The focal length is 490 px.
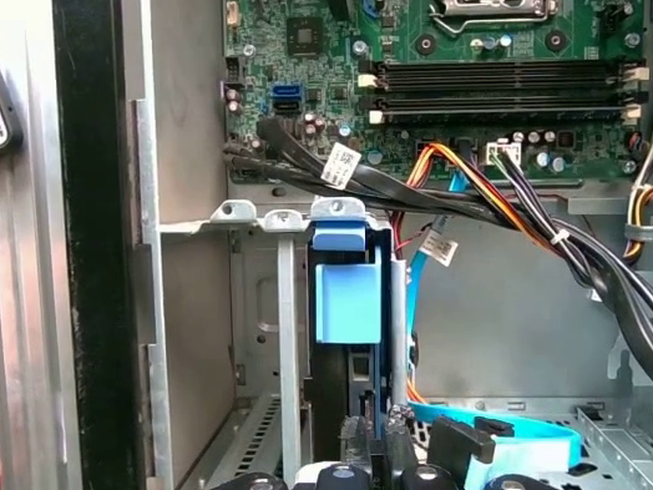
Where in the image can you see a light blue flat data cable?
[520,439]

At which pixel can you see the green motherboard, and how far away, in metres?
[470,79], 0.278 metres

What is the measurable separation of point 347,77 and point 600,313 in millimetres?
218

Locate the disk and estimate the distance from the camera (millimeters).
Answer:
(348, 297), 162 millimeters

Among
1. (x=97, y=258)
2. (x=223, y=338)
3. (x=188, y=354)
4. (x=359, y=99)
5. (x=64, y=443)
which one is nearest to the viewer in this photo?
(x=97, y=258)

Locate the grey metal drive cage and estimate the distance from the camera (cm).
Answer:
(257,314), 32.3 cm

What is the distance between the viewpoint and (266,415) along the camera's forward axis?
0.931 ft

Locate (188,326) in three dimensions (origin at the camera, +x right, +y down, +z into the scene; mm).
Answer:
(-68, 40, 245)

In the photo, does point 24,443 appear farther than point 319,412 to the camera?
Yes

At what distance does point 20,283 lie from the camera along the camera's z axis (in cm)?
34.0

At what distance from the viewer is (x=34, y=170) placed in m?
0.332

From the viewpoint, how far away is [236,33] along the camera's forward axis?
29.5 cm

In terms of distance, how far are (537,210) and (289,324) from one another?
142 millimetres

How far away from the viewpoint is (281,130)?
24.6 centimetres

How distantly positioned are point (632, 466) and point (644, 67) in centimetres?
21.2

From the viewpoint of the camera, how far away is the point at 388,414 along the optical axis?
173mm

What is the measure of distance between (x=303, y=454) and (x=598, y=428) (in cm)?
20.2

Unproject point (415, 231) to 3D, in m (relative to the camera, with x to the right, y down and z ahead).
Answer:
(0.048, -0.007, 0.262)

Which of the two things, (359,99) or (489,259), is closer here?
(359,99)

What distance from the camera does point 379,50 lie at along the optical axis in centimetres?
28.8

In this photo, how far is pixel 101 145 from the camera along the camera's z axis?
0.481 feet
